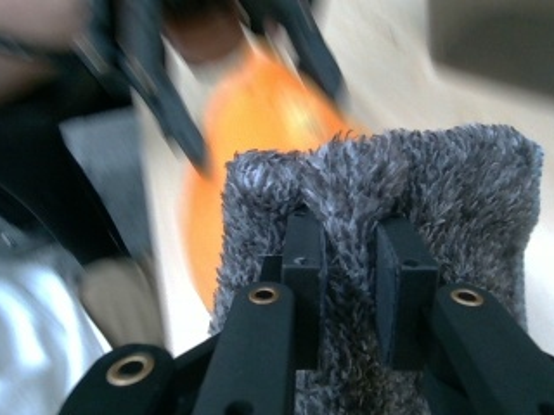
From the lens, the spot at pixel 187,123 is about 152 mm away.
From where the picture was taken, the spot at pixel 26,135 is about 371 mm away.
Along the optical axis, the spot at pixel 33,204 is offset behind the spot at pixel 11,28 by 178 mm.
